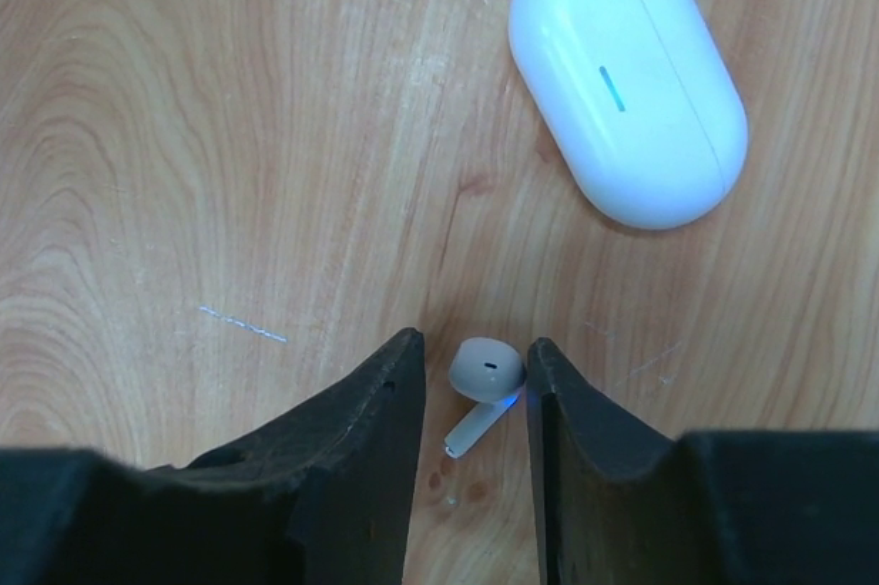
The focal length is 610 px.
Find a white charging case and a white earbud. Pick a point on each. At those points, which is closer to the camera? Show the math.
White charging case: at (616, 51), depth ~ 12.4 cm
White earbud: at (485, 369), depth ~ 14.4 cm
Compare the depths: 12.4 < 14.4
Answer: white charging case
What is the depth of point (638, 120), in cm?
12.6
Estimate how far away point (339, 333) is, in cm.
15.1
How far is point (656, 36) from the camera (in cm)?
12.4
